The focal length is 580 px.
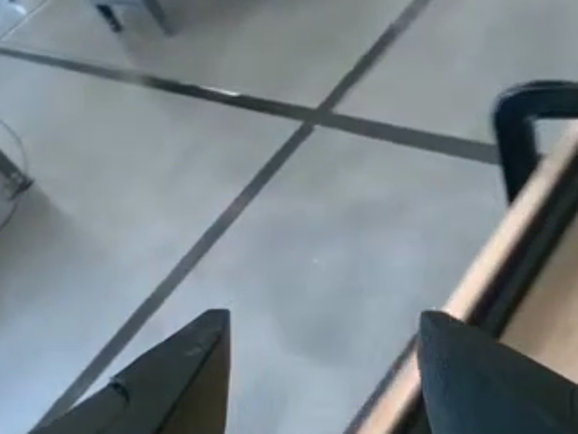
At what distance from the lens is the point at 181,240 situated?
198.7cm

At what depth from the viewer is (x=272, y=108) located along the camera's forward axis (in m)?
2.317

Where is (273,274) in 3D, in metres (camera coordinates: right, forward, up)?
(-0.045, 1.695, -0.169)

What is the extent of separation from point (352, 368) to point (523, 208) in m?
1.033

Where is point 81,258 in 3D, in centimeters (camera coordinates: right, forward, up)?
(-78.6, 216.7, -15.6)

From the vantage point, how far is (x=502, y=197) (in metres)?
1.538

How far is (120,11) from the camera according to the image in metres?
3.810

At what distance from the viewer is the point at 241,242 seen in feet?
6.067

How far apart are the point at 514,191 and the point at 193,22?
2989mm

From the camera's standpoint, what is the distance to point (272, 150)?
83.32 inches

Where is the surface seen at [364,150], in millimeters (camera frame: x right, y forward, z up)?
(246, 1902, 213)

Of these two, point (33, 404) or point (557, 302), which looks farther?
point (33, 404)

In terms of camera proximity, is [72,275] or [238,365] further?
[72,275]

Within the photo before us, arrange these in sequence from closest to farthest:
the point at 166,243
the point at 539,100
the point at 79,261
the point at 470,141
the point at 539,100 < the point at 470,141 < the point at 166,243 < the point at 79,261

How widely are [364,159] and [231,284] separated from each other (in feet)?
1.923

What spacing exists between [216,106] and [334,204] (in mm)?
960

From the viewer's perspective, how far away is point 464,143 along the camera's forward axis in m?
1.736

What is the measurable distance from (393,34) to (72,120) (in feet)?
5.654

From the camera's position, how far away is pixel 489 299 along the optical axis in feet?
1.221

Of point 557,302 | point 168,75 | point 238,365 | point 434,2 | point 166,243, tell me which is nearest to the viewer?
point 557,302

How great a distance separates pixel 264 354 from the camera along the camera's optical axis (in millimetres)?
1510

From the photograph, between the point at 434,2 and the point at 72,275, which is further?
the point at 434,2

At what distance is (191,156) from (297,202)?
644mm
